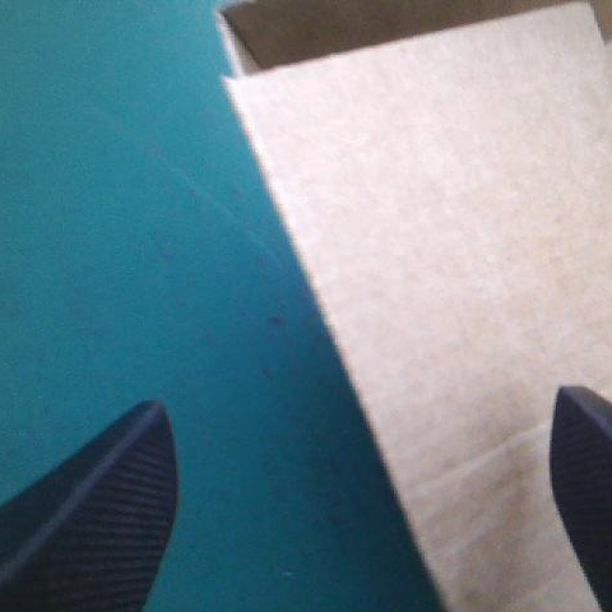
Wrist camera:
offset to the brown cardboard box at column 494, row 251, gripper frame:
right 3 centimeters, then up 3 centimeters, then forward 2 centimeters
